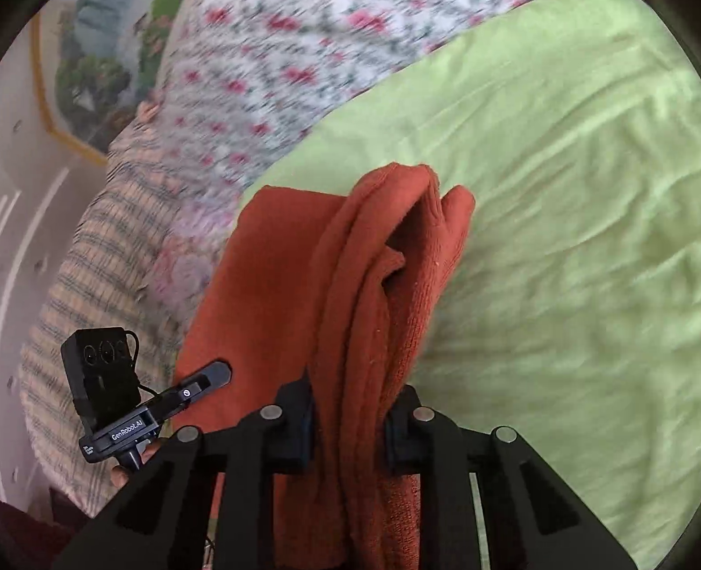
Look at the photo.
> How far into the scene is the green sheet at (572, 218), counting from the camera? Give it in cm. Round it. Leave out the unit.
12
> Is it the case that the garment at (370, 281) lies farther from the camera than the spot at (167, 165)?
no
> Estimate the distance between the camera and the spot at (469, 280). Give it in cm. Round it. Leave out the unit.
17
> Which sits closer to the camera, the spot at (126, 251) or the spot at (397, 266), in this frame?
spot at (397, 266)
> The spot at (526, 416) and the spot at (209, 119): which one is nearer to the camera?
spot at (526, 416)
